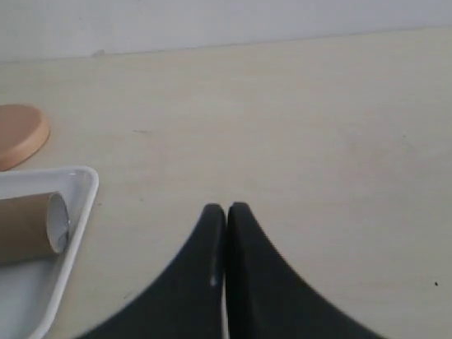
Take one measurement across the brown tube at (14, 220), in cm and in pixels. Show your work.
Real size ≈ 4.9 cm
Opposite edges: (11, 198), (20, 260)
Size in pixels = sqrt((20 - 11)^2 + (260 - 198)^2) = 63 px
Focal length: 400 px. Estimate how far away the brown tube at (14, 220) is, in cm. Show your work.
Depth = focal length * real size / size in pixels = 400 * 4.9 / 63 = 31.1 cm
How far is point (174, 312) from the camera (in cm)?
6.5
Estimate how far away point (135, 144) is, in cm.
46.7
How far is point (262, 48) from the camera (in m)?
0.66
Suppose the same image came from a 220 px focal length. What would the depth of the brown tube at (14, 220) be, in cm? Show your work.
Depth = focal length * real size / size in pixels = 220 * 4.9 / 63 = 17.1 cm
